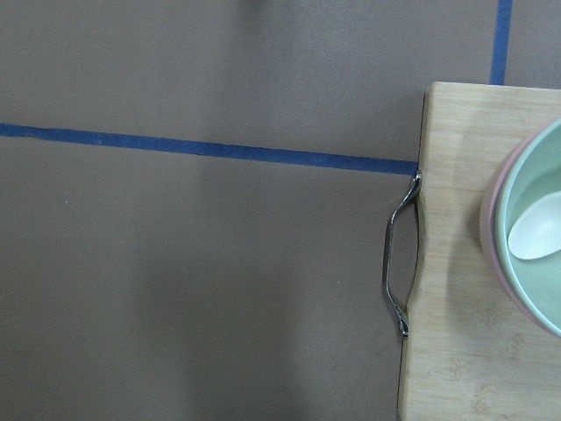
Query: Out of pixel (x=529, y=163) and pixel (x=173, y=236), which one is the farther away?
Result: pixel (x=173, y=236)
